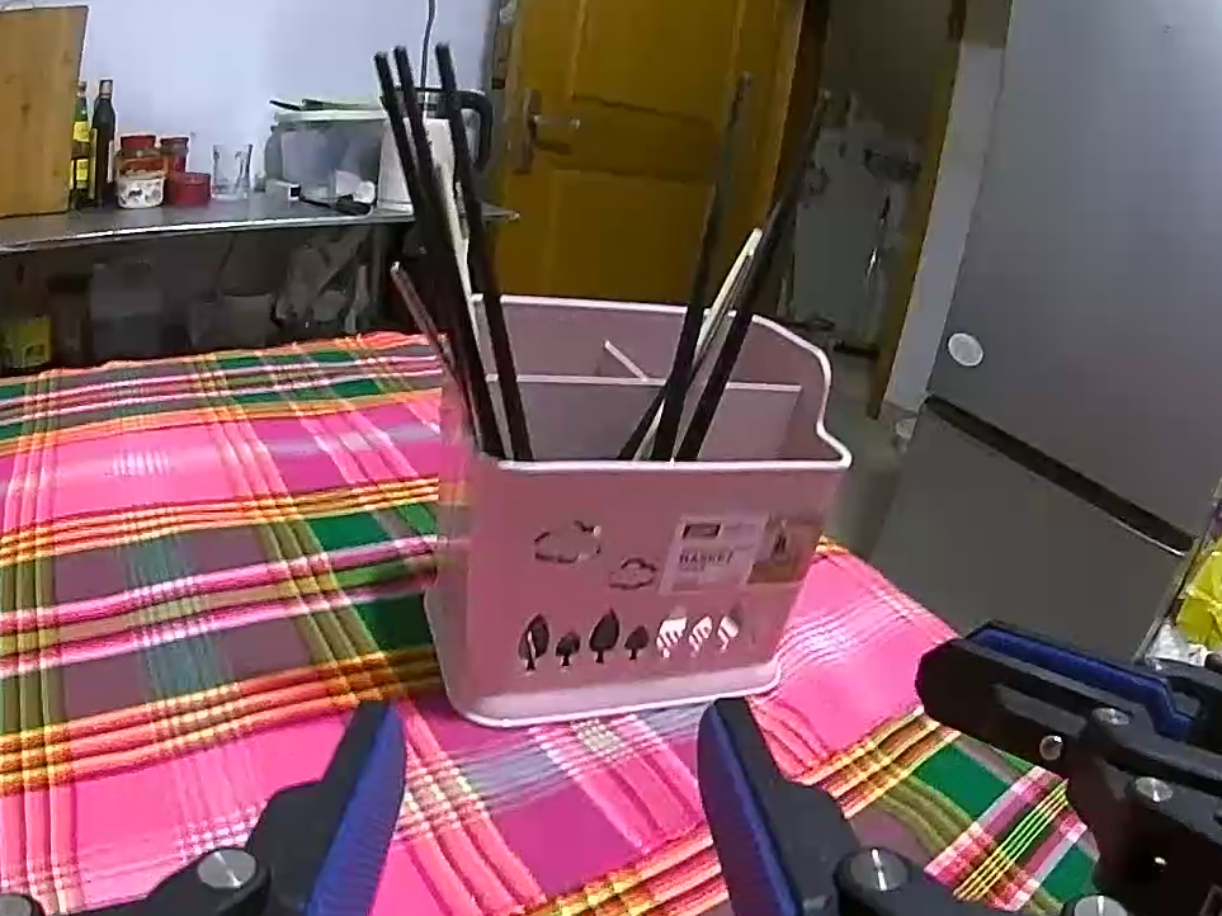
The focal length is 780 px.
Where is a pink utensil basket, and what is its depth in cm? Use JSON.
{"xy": [660, 581], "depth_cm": 28.3}
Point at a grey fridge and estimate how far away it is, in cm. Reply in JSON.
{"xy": [1112, 334], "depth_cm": 82.1}
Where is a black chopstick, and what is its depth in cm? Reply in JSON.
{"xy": [498, 352], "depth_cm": 22.7}
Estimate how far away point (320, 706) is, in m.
0.283
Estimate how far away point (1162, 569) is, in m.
0.805
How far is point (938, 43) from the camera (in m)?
2.592
